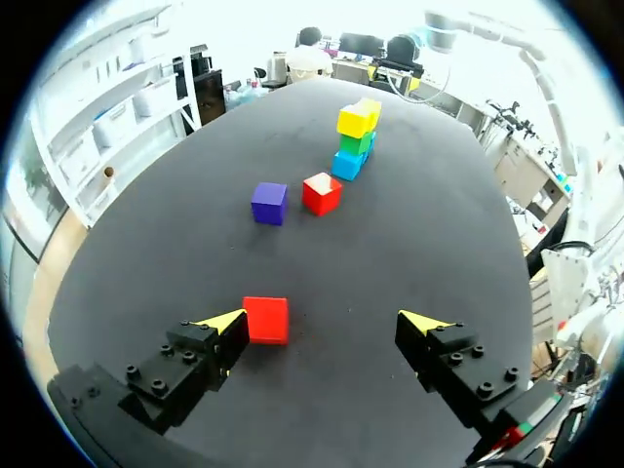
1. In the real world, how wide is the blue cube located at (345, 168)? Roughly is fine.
~4 cm
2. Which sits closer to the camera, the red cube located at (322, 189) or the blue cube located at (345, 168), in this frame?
the red cube
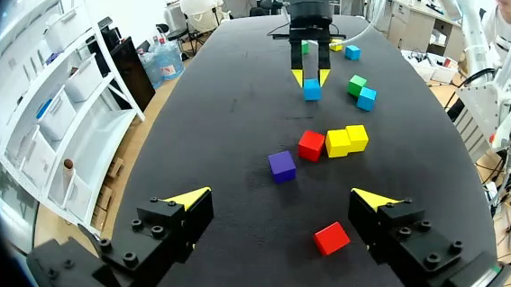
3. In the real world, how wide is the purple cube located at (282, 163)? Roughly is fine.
~3 cm
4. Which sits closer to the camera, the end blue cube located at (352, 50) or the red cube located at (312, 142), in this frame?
the red cube
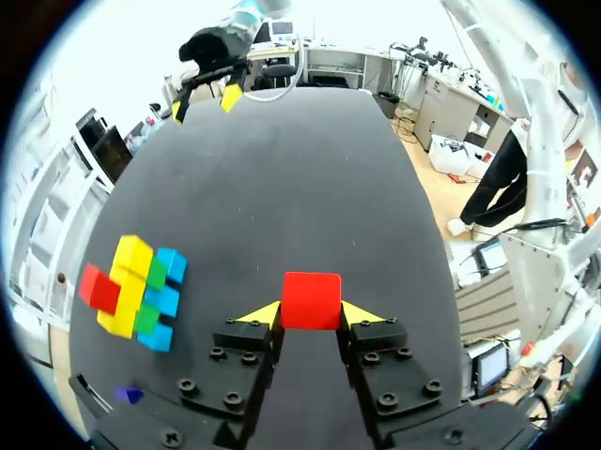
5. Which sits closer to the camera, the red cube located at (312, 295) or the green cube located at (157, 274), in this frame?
the red cube
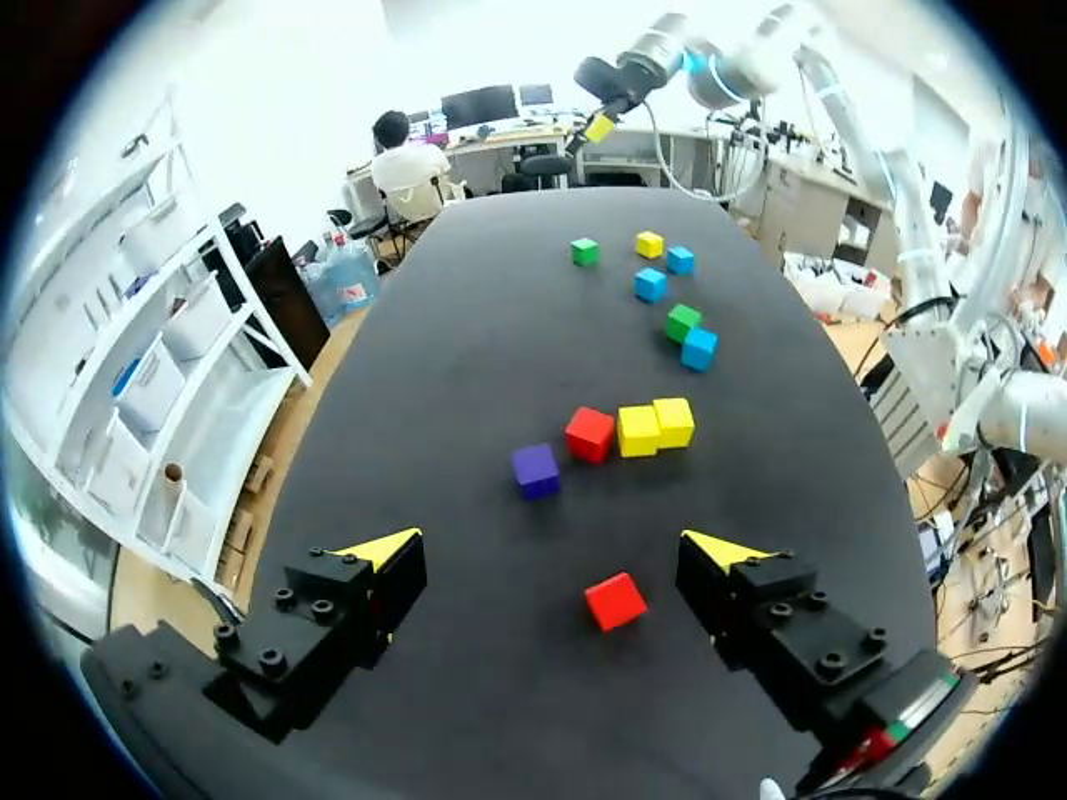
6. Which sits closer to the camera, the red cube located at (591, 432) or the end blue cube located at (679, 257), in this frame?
the red cube
